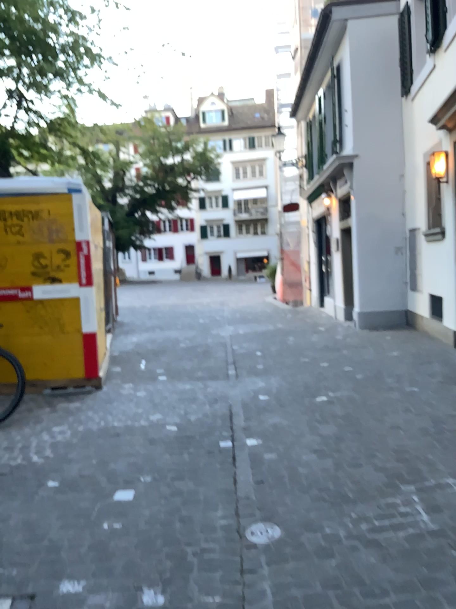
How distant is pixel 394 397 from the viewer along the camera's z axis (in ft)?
15.1

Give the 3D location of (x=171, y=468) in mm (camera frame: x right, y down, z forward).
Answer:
(-376, 1144, 3438)

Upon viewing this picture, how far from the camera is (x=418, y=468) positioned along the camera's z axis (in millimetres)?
3061

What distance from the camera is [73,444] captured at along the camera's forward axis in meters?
4.01

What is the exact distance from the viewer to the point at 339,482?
2.98m

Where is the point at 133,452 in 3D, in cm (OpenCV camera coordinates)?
(-69, 114, 379)

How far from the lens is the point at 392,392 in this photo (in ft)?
15.6

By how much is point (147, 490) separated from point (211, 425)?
1.29 metres

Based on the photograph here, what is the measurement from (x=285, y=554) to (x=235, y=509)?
1.73 ft

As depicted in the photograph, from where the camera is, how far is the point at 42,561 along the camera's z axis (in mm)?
2354

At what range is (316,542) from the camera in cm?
239

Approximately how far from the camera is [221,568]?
7.39 feet

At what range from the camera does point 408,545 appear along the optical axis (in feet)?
7.52

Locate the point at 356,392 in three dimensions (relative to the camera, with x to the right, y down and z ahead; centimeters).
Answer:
(123, 90, 489)

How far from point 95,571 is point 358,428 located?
2290mm
